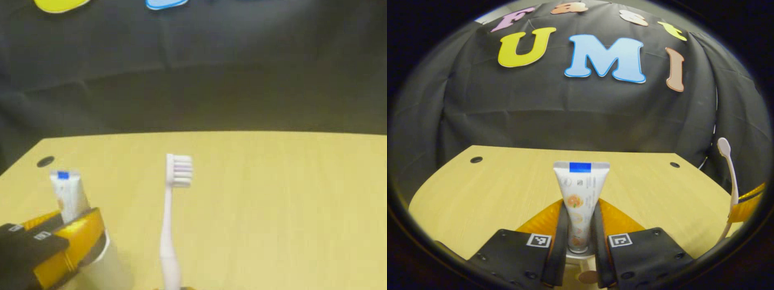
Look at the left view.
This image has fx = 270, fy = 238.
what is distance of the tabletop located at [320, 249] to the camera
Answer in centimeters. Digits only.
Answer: 29.1
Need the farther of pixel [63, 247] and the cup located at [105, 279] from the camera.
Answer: cup located at [105, 279]
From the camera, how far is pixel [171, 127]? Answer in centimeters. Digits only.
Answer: 71.1
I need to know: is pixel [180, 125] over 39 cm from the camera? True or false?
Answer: True.
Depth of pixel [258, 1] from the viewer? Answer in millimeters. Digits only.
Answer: 466
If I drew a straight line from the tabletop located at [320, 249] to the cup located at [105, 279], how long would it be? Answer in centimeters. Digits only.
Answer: 26.4
